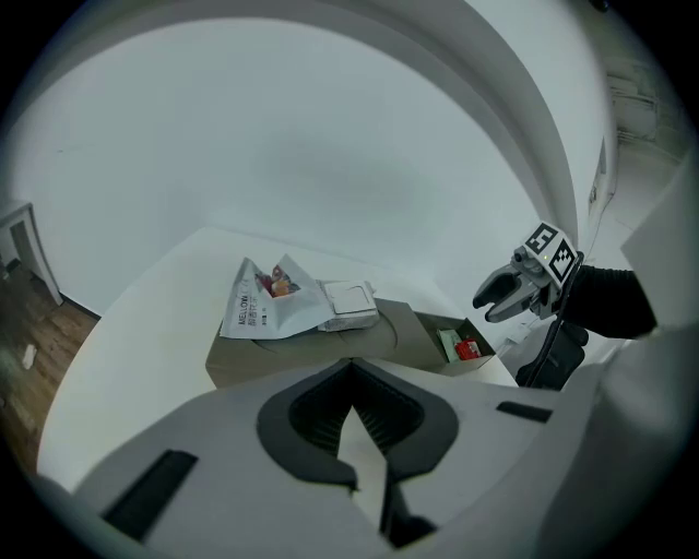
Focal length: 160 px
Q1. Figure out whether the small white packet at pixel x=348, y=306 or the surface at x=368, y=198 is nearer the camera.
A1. The small white packet at pixel x=348, y=306.

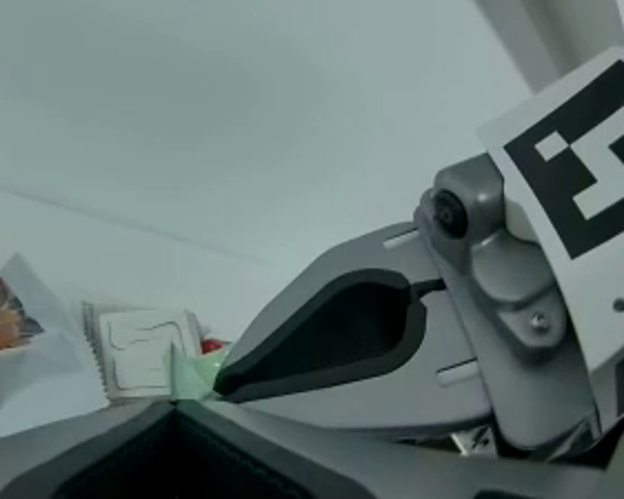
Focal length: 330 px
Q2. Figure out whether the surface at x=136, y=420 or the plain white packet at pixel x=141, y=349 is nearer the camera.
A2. The surface at x=136, y=420.

